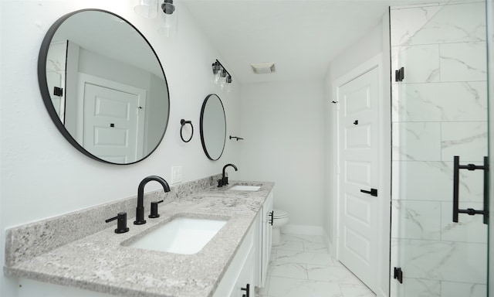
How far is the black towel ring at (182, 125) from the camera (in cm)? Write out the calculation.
Edges: (186, 120), (186, 142)
Real size: about 16.8 cm
Size in the image = 142 - 120 = 22 px
Focal length: about 200 px
Depth = focal length * real size / size in the image = 200 * 16.8 / 22 = 152.7 cm
